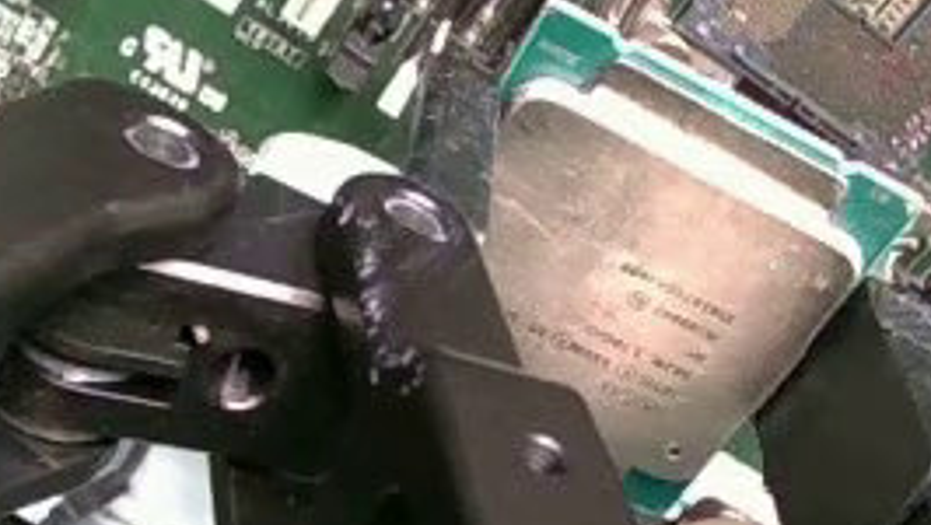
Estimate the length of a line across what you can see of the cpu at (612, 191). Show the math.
Actual size ≈ 4.3 cm
Opposite edges: (502, 92), (796, 356)
Size in pixels = √((796 - 502)² + (356 - 92)²) = 395 px
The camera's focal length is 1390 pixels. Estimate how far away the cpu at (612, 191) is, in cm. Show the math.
Depth = focal length × actual size / size in pixels = 1390 × 4.3 / 395 = 15.1 cm
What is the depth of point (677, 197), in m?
0.141
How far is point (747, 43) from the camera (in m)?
0.238
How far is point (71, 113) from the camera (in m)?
0.103
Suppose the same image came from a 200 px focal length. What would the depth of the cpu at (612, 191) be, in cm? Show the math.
Depth = focal length × actual size / size in pixels = 200 × 4.3 / 395 = 2.2 cm
